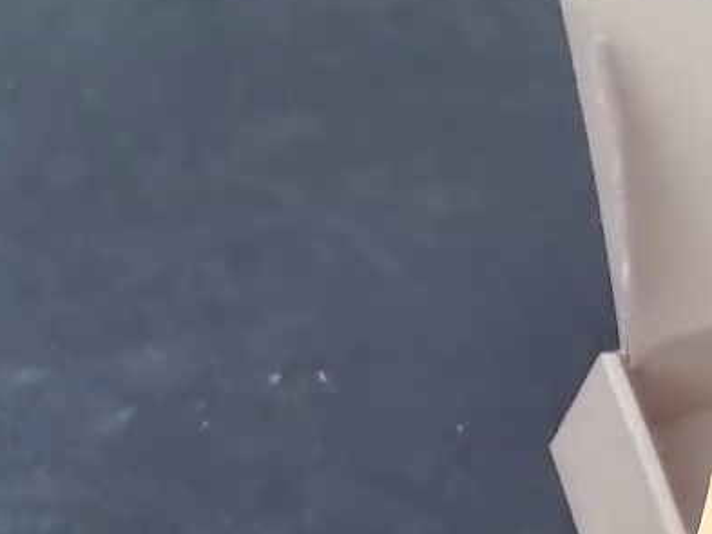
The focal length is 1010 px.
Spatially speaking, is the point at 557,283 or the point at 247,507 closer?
the point at 247,507

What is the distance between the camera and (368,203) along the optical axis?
0.471 meters

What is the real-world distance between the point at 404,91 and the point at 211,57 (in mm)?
104

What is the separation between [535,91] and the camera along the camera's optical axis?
1.699 ft

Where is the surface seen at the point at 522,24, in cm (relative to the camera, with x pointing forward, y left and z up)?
(54.6, -9.5, 13.9)

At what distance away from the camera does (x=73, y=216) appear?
0.458 metres

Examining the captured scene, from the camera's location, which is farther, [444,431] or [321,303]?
[321,303]

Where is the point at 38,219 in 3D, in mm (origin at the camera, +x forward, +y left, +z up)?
(456, 150, 24)

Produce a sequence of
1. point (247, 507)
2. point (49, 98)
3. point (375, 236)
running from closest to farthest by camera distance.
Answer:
point (247, 507) → point (375, 236) → point (49, 98)

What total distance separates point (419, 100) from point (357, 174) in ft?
0.196

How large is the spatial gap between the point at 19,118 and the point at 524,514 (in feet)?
1.041

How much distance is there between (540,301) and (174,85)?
0.709ft

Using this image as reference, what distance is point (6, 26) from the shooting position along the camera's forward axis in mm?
527

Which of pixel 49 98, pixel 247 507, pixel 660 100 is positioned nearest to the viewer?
pixel 660 100

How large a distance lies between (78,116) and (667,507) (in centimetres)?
34.4

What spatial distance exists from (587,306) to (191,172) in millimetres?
197

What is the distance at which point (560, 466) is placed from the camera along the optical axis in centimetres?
39.9

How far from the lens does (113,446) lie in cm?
39.8

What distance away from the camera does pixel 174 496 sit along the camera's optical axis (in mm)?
388

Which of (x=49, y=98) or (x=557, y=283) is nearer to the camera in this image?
(x=557, y=283)

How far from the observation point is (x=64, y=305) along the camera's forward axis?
17.04 inches

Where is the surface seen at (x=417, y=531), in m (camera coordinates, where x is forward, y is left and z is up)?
(0.387, -0.025, -0.105)

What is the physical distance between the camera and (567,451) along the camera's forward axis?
1.276 ft
